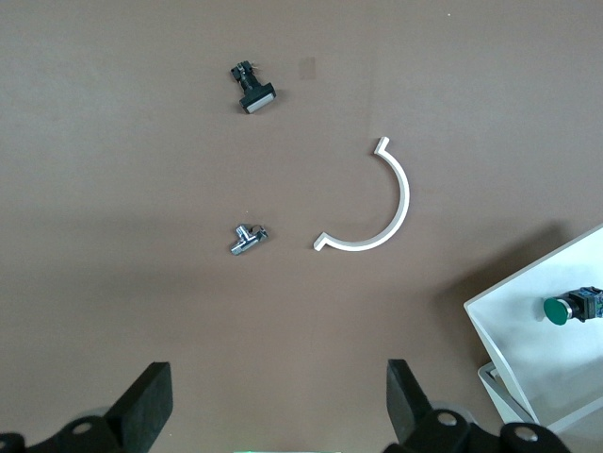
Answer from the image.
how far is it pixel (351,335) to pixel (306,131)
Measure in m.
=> The direct distance between pixel (351,335) and pixel (306,131) works out to 0.334 m.
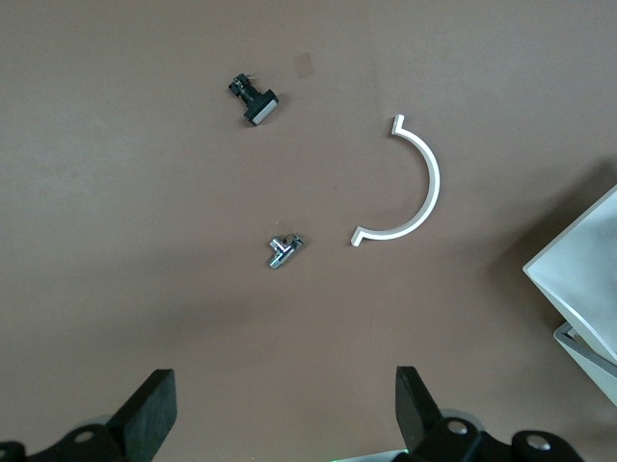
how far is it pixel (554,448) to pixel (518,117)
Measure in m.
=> The direct distance between pixel (554,448) and pixel (518,117) works out to 0.547 m.
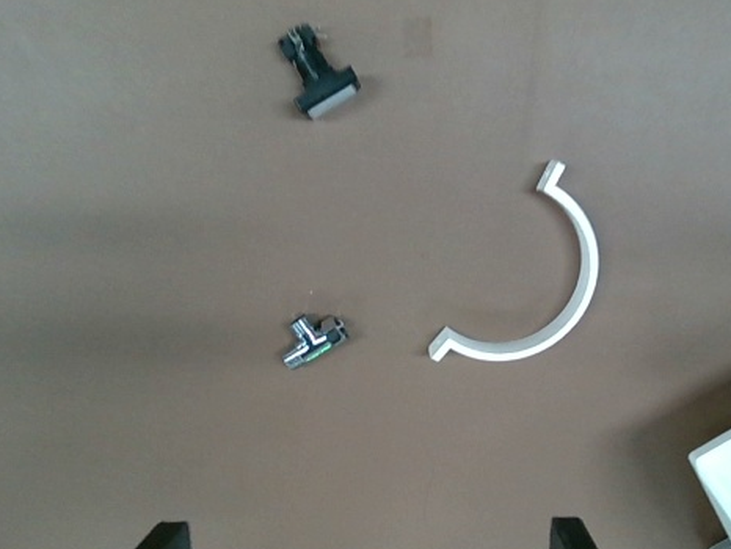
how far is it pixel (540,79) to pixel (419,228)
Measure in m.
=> The direct distance between pixel (540,79) and pixel (419,228) works out to 0.154 m.
